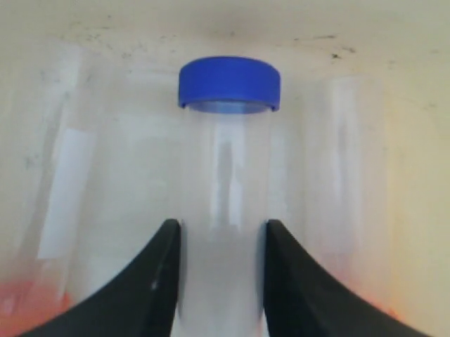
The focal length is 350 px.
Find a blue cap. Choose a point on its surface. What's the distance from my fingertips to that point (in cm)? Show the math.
Where the fingertips would meet: pixel (222, 245), depth ~ 12.0 cm
Blue cap: pixel (230, 78), depth ~ 8.9 cm
Ahead = object depth - fingertip depth = 8.9 - 12.0 = -3.1 cm
Right of the fingertips ~ 0.2 cm
Down from the fingertips ~ -5.1 cm
Straight-line distance = sqrt(ahead**2 + right**2 + down**2) = sqrt((-3.1)**2 + 0.2**2 + (-5.1)**2) = 6.0 cm
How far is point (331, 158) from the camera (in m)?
0.16
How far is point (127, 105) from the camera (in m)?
0.15
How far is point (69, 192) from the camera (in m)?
0.15
